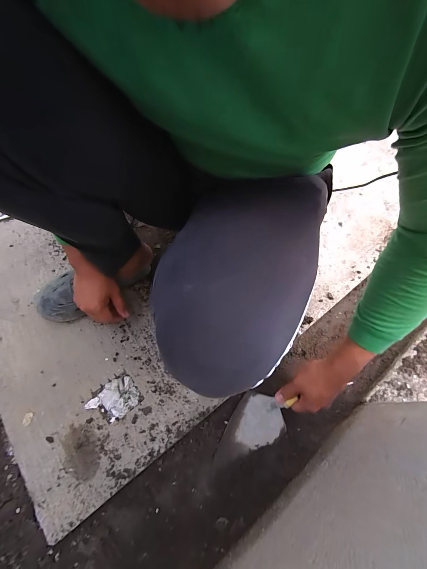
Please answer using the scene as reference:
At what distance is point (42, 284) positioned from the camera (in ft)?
2.037

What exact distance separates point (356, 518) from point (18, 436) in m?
0.581

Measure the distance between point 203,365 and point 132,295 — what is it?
0.424m

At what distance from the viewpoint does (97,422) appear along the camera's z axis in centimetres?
49.6

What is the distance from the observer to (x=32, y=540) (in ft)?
1.357

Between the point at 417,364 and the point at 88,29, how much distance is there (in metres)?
0.791

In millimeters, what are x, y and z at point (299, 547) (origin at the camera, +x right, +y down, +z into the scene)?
(115, 350, 326)

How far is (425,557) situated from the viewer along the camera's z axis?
0.212m

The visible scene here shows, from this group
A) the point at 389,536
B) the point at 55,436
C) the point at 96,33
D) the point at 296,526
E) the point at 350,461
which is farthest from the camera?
the point at 55,436

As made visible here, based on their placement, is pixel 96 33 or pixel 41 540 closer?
pixel 96 33

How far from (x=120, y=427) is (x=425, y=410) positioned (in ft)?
1.766

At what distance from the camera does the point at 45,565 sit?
1.336 feet

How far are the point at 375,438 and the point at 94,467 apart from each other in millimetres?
507

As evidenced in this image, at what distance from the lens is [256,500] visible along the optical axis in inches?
18.18

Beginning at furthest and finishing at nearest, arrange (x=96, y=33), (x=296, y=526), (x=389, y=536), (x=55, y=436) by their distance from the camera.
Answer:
1. (x=55, y=436)
2. (x=296, y=526)
3. (x=389, y=536)
4. (x=96, y=33)

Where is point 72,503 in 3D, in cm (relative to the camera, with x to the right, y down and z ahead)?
(-25.2, 39.0, 43.6)

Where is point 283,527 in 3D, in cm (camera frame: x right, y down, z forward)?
(10.9, 38.0, 38.3)

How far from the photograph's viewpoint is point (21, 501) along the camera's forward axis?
0.432 meters

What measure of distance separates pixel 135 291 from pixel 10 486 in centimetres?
43.3

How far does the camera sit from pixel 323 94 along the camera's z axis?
0.174m

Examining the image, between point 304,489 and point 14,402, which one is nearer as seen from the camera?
point 304,489

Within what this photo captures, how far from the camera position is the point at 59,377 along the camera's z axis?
0.528 meters

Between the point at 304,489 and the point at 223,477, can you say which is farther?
the point at 223,477
